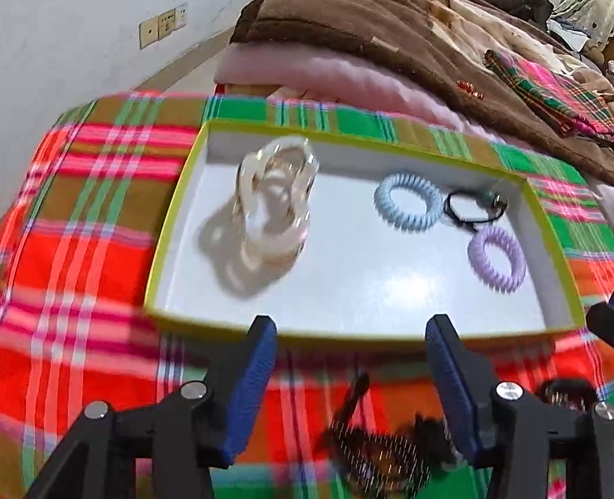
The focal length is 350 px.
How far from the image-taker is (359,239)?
23.4 cm

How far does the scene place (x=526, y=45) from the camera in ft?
2.629

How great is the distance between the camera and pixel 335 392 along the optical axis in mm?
175

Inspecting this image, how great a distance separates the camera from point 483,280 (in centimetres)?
22.9

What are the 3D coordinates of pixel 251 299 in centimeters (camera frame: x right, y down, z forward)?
(-3.2, 2.8, 19.8)

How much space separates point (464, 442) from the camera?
6.3 centimetres

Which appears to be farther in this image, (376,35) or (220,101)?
(376,35)

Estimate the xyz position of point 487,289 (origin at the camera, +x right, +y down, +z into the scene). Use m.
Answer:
(0.129, 0.030, 0.226)

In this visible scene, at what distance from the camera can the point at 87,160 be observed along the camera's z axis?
231mm

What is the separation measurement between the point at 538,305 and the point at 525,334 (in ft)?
0.232

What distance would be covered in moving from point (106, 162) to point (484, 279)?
11.85 inches

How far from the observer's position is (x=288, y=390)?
17.1 cm

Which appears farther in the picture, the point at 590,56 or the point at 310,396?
the point at 590,56

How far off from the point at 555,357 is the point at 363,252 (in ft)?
0.554

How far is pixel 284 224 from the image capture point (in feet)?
0.636

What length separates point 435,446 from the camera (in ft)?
0.501

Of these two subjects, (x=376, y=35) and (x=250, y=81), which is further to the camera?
(x=250, y=81)

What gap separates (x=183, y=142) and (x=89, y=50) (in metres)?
0.802

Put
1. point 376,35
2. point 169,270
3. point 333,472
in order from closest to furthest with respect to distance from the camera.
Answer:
1. point 333,472
2. point 169,270
3. point 376,35

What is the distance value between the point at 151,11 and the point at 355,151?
1.036 metres

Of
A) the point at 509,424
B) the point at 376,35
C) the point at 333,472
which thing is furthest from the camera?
the point at 376,35

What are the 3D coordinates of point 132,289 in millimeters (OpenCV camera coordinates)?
(-103, 24, 185)

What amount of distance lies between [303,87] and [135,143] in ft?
0.888
